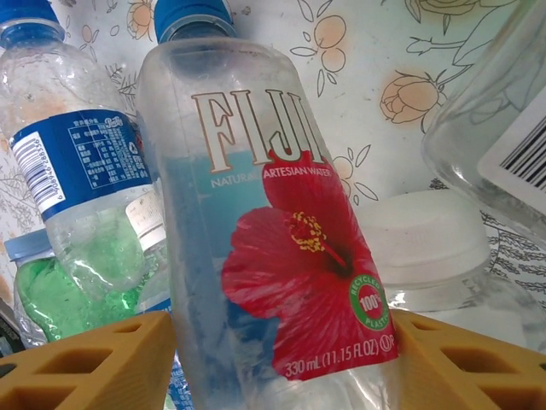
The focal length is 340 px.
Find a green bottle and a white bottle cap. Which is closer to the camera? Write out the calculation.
Green bottle: pixel (54, 301), depth ≈ 19.6 cm
White bottle cap: pixel (142, 211), depth ≈ 14.0 cm
Depths: 14.0 < 19.6
Closer: white bottle cap
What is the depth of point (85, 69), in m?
0.171
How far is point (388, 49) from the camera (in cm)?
11.7
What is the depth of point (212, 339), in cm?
7.0
